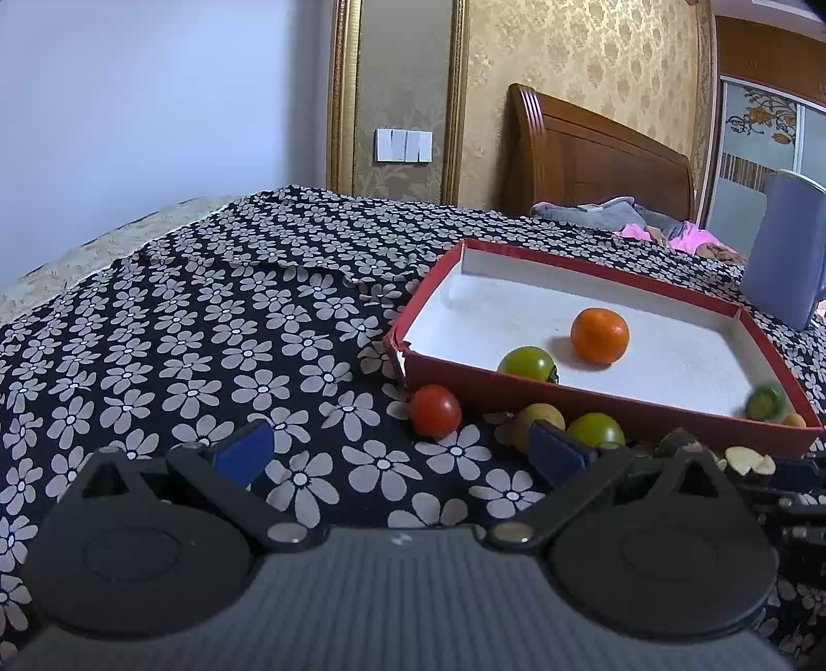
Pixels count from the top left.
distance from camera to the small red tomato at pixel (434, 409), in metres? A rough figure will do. Estimated at 0.19 metres.
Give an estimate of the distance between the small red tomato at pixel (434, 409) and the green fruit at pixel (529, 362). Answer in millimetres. I get 59 millimetres.
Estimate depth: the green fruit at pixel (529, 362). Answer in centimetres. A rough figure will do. Around 20 centimetres.
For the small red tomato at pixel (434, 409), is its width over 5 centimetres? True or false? false
